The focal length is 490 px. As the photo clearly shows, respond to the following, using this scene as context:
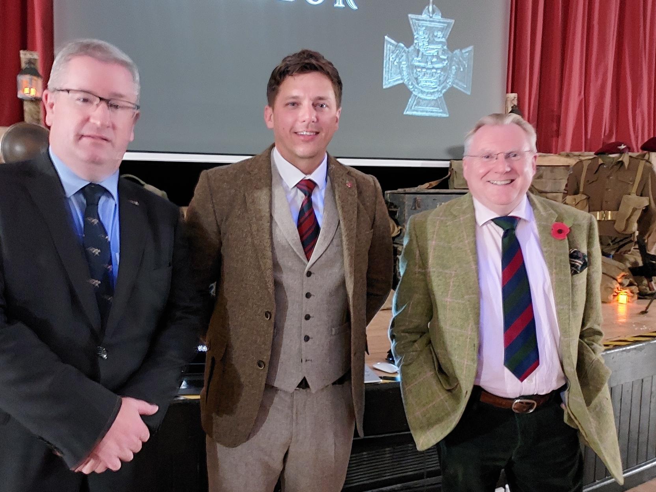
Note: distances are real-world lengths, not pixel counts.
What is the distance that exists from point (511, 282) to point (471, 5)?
3.77m

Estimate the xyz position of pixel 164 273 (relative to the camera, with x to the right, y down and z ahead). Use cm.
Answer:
(-36, 6, 106)

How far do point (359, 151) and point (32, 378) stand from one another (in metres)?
3.48

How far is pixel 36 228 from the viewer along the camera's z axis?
898 millimetres

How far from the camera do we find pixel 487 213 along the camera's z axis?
1.39 metres

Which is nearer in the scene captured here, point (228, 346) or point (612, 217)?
point (228, 346)

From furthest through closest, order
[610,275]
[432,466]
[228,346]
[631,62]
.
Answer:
[631,62]
[610,275]
[432,466]
[228,346]

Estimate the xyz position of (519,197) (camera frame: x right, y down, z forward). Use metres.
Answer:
(0.54, -0.14, 1.39)

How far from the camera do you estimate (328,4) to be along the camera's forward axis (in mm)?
3777

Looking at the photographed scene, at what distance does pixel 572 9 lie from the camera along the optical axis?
15.8ft

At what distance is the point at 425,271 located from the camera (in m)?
1.43

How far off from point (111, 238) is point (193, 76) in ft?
8.74

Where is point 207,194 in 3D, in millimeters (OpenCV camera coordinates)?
(-327, -140, 1304)

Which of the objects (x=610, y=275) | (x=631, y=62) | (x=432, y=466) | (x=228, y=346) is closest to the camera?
(x=228, y=346)

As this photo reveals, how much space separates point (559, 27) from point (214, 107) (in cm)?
347

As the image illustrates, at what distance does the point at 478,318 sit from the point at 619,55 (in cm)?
520

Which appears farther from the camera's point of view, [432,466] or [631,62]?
[631,62]

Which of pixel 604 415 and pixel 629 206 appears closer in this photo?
pixel 604 415

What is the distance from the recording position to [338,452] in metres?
1.36

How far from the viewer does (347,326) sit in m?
1.36

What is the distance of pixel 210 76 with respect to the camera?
11.2 feet

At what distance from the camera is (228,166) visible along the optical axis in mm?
1337

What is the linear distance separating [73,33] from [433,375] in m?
3.02
